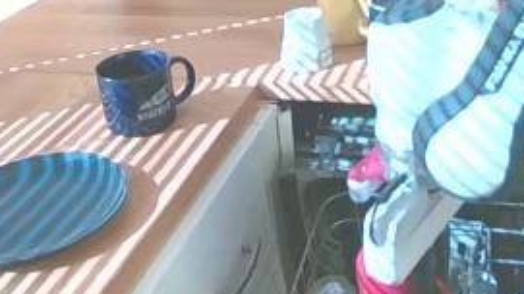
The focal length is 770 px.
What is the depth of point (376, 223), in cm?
71.7
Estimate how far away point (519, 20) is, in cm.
56.3
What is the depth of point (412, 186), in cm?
74.6
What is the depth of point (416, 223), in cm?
75.6
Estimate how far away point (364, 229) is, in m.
0.734
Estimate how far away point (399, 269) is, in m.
0.736
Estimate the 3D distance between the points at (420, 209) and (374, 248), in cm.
6.4
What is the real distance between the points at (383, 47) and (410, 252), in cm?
20.9
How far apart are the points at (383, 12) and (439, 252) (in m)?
0.280
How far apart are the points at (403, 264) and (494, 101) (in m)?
0.231
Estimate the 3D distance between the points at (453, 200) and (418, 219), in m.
0.069
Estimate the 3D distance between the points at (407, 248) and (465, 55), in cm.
19.8
